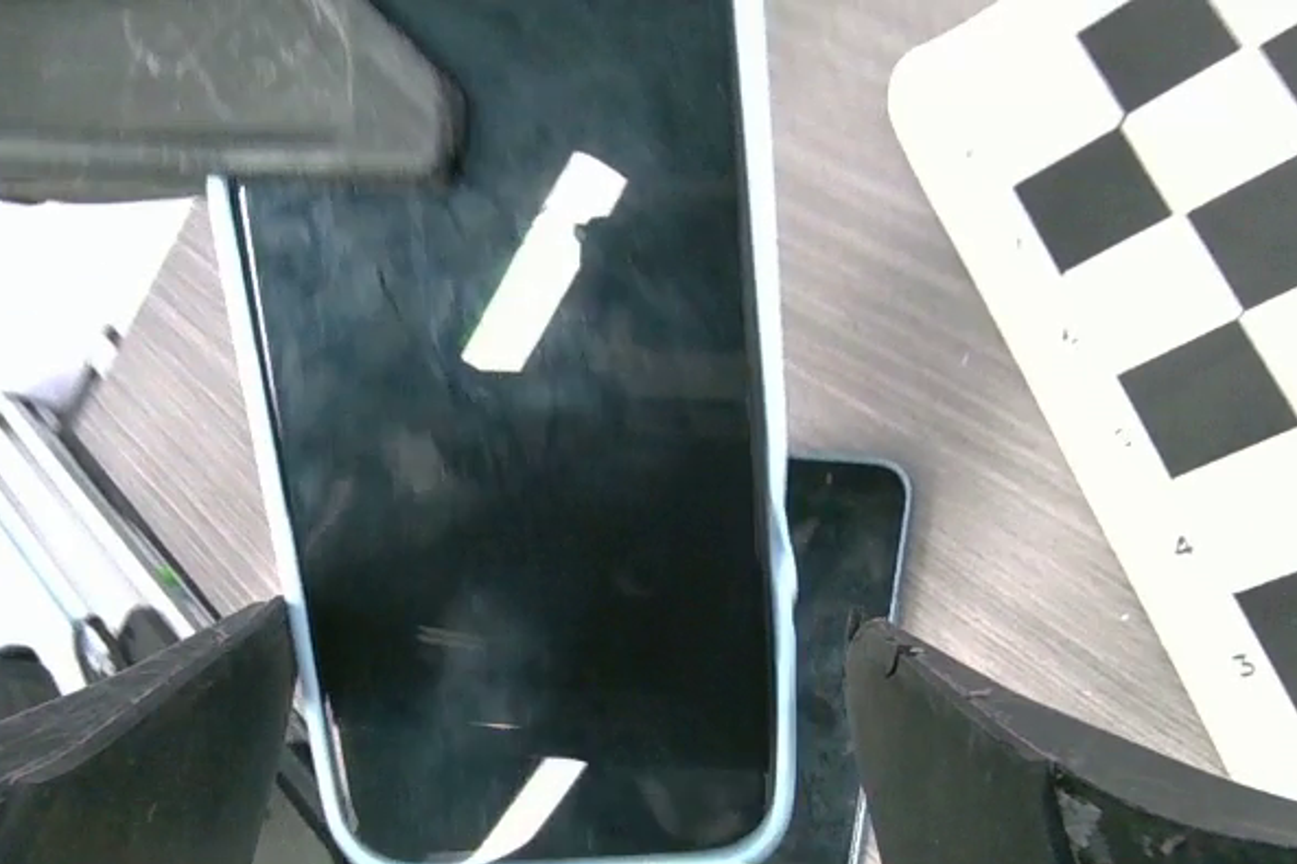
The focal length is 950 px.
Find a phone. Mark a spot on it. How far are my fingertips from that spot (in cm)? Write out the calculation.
Where the fingertips would meet: pixel (565, 635), depth ~ 14.9 cm
Phone: pixel (512, 366), depth ~ 13.7 cm
Forward = object depth - fingertip depth = 13.7 - 14.9 = -1.2 cm
Right of the fingertips ~ -0.7 cm
Down from the fingertips ~ -4.0 cm
Total distance = sqrt(forward**2 + right**2 + down**2) = sqrt((-1.2)**2 + (-0.7)**2 + (-4.0)**2) = 4.2 cm
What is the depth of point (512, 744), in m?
0.15
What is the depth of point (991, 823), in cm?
9.7
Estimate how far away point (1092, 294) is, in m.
0.30
